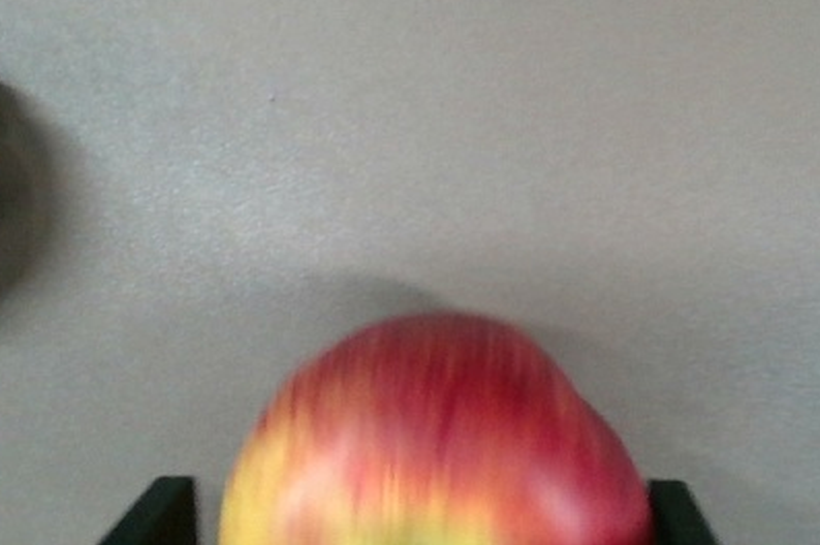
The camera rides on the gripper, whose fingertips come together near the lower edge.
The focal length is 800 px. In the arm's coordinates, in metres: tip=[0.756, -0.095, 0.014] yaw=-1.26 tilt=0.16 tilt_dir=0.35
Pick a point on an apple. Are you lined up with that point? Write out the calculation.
Apple: at (434, 537)
Where the gripper would land: (421, 528)
Error right in the picture ~ 0.006 m
Error up in the picture ~ 0.016 m
Picture right, in the arm's axes = (cos(yaw), sin(yaw)) = (cos(-1.26), sin(-1.26)) = (0.306, -0.952)
Picture up, in the arm's axes = (-sin(yaw), cos(yaw)) = (0.952, 0.306)
Move = error right * picture right + error up * picture up = 0.006 * (0.306, -0.952) + 0.016 * (0.952, 0.306) = (0.017, -0.001) m
Goal = tip + move = (0.756, -0.095) + (0.017, -0.001) = (0.773, -0.096) m
Length of the move = sqrt(0.017**2 + (-0.001)**2) = 0.017 m
Lined up (within 0.02 m)? 0.017 < 0.02, so yes
